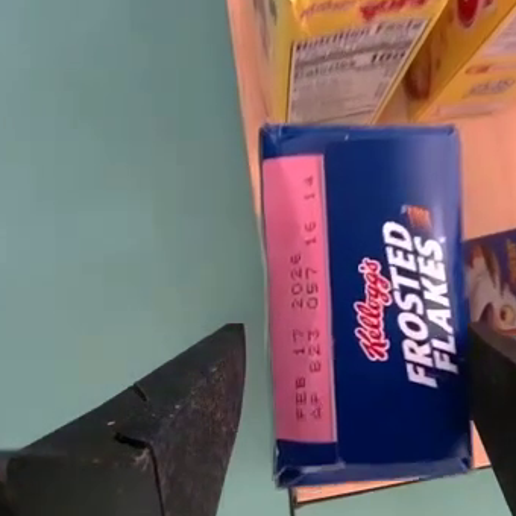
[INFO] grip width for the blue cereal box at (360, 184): 3.9 centimetres
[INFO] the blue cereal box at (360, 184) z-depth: 9.6 centimetres
